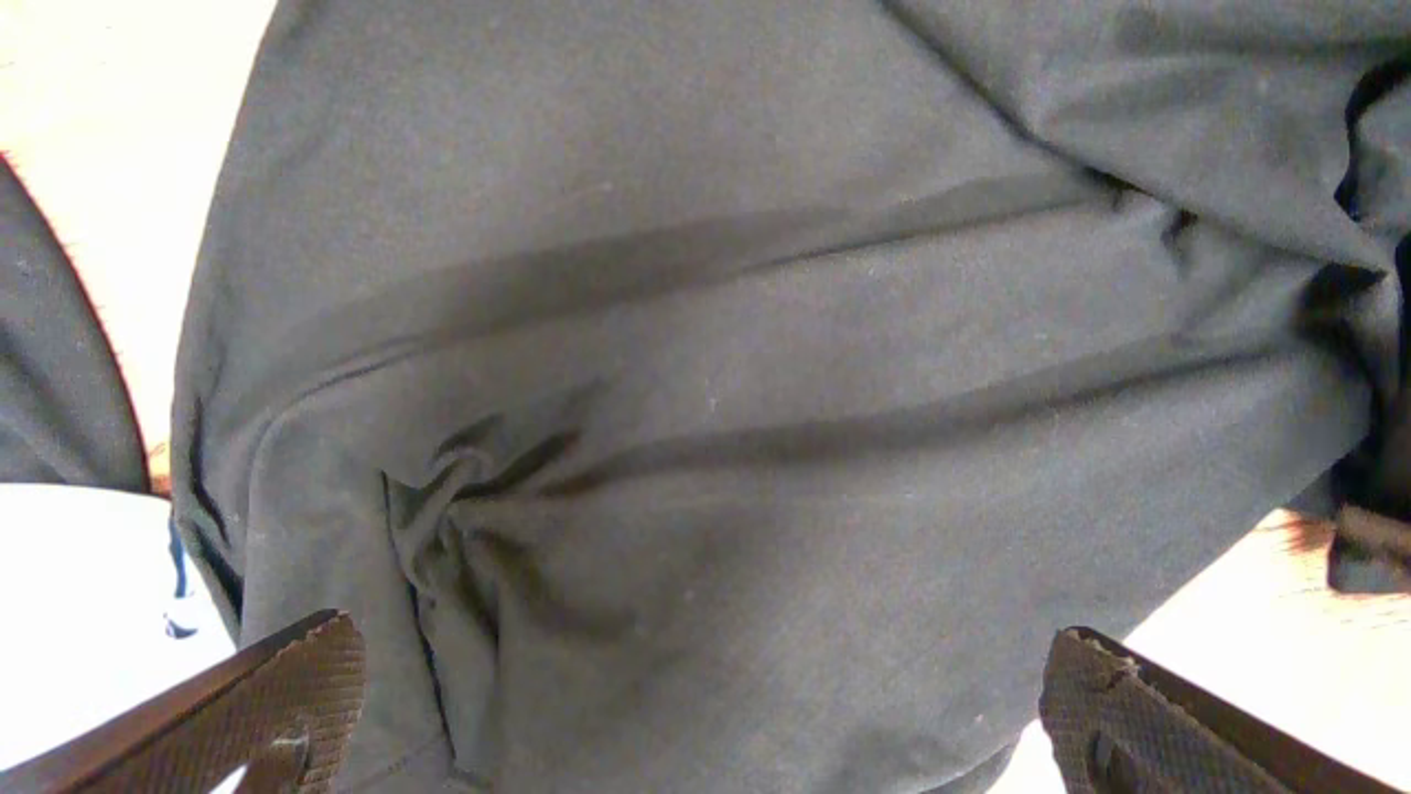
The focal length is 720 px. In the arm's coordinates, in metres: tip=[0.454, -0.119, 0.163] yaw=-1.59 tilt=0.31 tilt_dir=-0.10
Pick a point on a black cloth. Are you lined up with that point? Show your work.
Black cloth: pixel (71, 444)
Spot straight below the gripper: (694, 426)
Gap right in the picture ≈ -0.214 m
Gap up in the picture ≈ -0.005 m
Picture right, in the arm's axes = (cos(yaw), sin(yaw)) = (cos(-1.59), sin(-1.59)) = (-0.019, -1.000)
Picture up, in the arm's axes = (-sin(yaw), cos(yaw)) = (1.000, -0.019)
Move = gap right * picture right + gap up * picture up = -0.214 * (-0.019, -1.000) + (-0.005) * (1.000, -0.019) = (-0.001, 0.214) m
Goal = tip + move = (0.454, -0.119) + (-0.001, 0.214) = (0.453, 0.095) m
Distance to move = sqrt((-0.001)^2 + 0.214^2) = 0.214 m
Lined up (within 0.02 m)? 0.214 >= 0.02, so no
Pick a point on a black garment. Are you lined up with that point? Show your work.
Black garment: pixel (777, 338)
Spot straight below the gripper: (694, 426)
Gap right in the picture ≈ 0.029 m
Gap up in the picture ≈ 0.033 m
Picture right, in the arm's axes = (cos(yaw), sin(yaw)) = (cos(-1.59), sin(-1.59)) = (-0.019, -1.000)
Picture up, in the arm's axes = (-sin(yaw), cos(yaw)) = (1.000, -0.019)
Move = gap right * picture right + gap up * picture up = 0.029 * (-0.019, -1.000) + 0.033 * (1.000, -0.019) = (0.032, -0.030) m
Goal = tip + move = (0.454, -0.119) + (0.032, -0.030) = (0.486, -0.149) m
Distance to move = sqrt(0.032^2 + (-0.030)^2) = 0.044 m
Lined up (within 0.02 m)? 0.044 >= 0.02, so no
